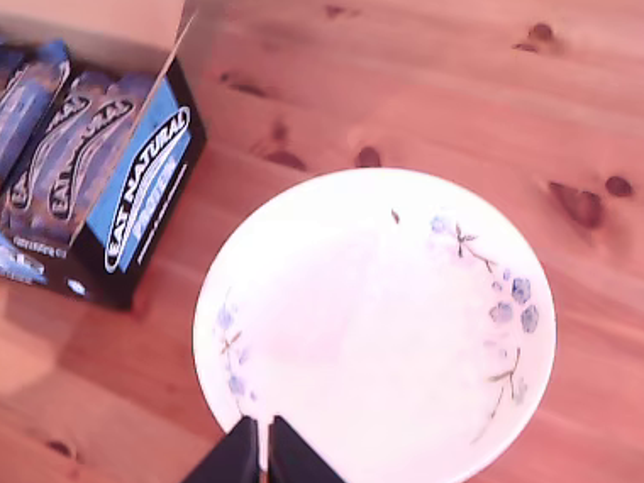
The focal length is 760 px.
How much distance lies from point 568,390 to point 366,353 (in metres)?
0.109

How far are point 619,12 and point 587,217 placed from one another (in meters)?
0.164

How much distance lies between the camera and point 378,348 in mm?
441

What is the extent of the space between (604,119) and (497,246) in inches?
5.14

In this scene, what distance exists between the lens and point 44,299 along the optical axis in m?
0.492

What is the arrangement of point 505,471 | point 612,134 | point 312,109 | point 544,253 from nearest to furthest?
point 505,471
point 544,253
point 612,134
point 312,109

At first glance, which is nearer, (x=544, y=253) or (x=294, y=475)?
(x=294, y=475)

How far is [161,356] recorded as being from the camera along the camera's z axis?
463 millimetres

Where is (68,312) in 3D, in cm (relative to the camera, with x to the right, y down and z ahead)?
(-16.5, 4.6, 48.5)

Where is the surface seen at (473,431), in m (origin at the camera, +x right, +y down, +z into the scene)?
(0.078, 0.099, 0.404)

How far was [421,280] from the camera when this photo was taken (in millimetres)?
458

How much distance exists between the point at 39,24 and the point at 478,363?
34.8 centimetres

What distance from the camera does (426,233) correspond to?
18.41 inches

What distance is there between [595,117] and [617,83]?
1.20 inches

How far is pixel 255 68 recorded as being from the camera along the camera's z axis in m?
0.567

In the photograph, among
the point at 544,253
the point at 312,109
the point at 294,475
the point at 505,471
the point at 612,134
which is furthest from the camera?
the point at 312,109

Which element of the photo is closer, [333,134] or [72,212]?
[72,212]

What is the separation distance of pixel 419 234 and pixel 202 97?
0.656 feet

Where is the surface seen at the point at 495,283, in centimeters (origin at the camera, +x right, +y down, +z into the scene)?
(9.7, 2.4, 44.4)

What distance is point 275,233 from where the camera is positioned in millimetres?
464

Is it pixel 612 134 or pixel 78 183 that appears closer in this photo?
pixel 78 183

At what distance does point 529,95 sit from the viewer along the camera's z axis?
525mm

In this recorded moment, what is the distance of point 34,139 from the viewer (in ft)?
1.592
